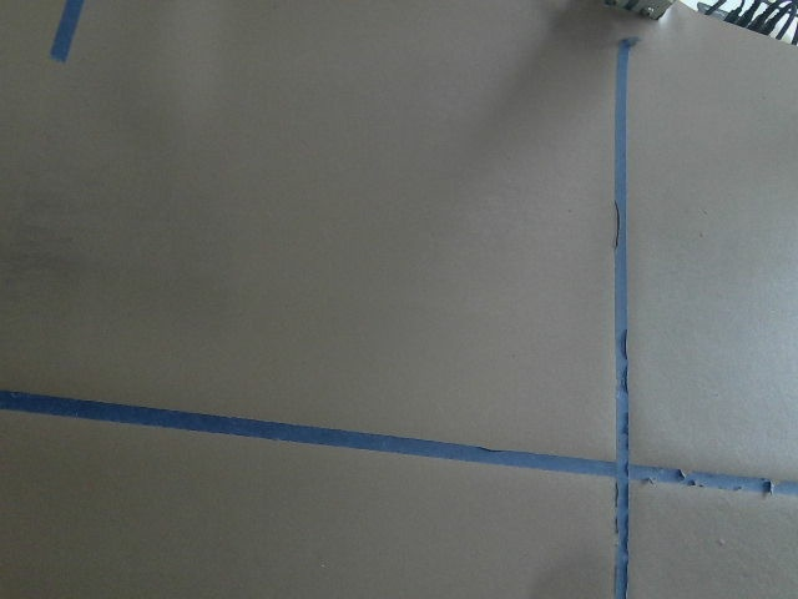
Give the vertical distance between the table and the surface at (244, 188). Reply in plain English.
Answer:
Measured up from the table, the surface at (244, 188) is at 0.0cm.
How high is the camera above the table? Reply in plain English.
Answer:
The camera is 35.8cm above the table.
